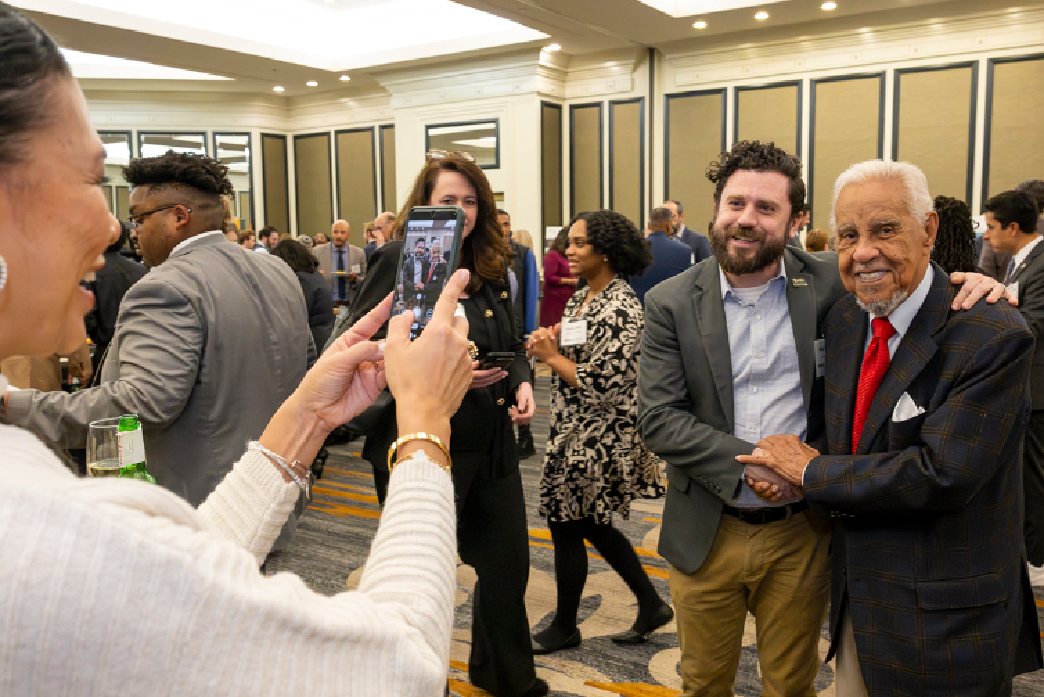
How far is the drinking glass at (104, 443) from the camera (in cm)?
139.4
